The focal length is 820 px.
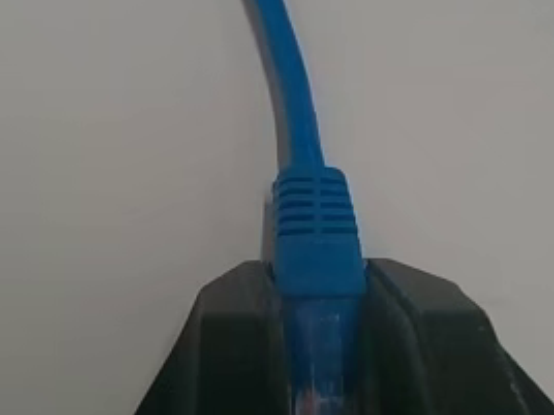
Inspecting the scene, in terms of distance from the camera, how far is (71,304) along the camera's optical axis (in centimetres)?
10.5

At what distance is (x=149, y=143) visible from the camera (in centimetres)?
11.7

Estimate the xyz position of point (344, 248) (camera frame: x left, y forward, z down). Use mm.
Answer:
(-8, 93, 5)

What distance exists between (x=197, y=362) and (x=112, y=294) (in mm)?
37

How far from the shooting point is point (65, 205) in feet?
0.37

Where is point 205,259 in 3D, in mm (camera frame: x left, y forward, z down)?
(9, 108, 7)

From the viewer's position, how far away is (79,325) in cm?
10.3

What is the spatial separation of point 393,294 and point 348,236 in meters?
0.01

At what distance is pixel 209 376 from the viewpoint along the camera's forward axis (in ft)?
0.23

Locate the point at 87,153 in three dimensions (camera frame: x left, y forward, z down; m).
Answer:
(0.027, 0.116, -0.008)

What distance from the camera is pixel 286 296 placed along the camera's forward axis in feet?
0.29

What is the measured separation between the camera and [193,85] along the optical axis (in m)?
0.12

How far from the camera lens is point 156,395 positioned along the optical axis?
0.07m

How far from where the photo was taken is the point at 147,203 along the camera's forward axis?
112mm
